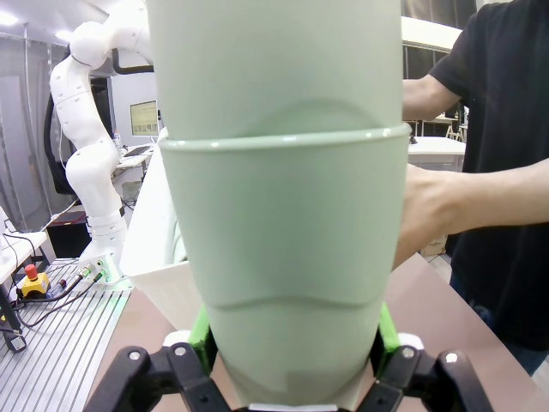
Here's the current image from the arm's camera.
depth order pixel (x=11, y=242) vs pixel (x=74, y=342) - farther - pixel (x=11, y=242)
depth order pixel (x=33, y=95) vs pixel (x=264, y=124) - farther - pixel (x=33, y=95)
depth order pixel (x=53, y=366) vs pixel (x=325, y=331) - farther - pixel (x=53, y=366)
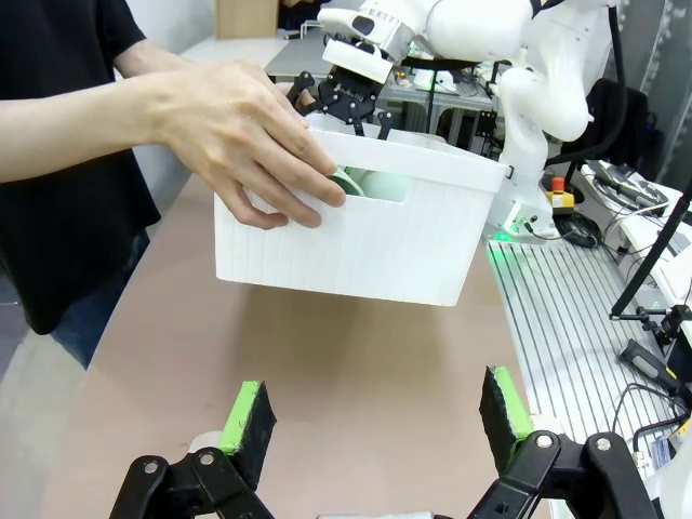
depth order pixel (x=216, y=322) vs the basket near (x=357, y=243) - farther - pixel (x=216, y=322)
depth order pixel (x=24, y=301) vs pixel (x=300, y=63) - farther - pixel (x=300, y=63)
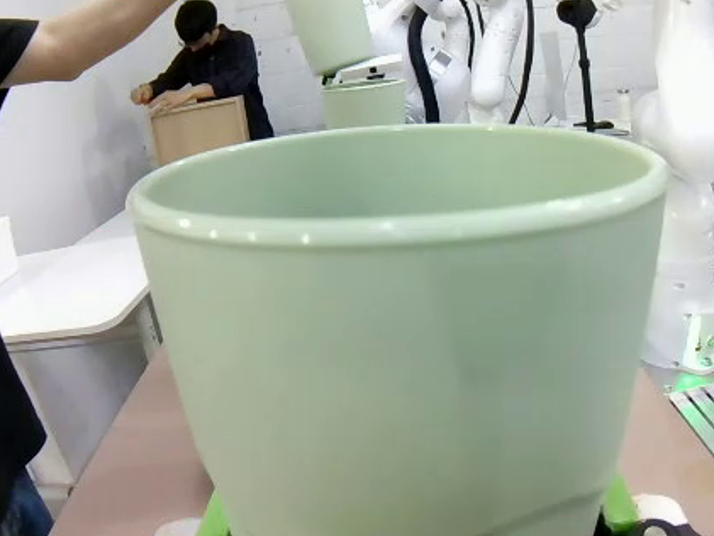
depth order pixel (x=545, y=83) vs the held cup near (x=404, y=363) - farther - pixel (x=545, y=83)
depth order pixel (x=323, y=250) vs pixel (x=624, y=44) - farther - pixel (x=624, y=44)
